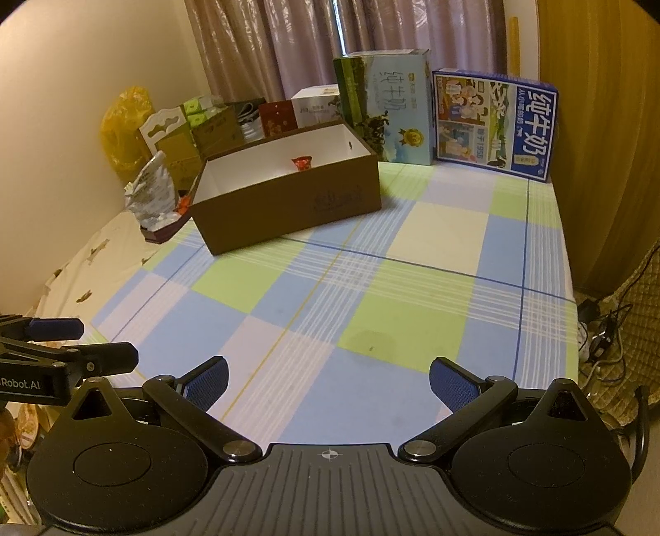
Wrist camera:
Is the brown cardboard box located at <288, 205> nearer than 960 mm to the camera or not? yep
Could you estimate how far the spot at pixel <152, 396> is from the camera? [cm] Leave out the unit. 7.3
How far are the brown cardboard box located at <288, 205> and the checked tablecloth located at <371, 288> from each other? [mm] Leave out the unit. 212
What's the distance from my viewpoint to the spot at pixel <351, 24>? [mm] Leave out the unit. 1112
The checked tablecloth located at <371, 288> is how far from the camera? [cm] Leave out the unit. 44.4
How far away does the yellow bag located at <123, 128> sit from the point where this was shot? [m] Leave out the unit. 1.216
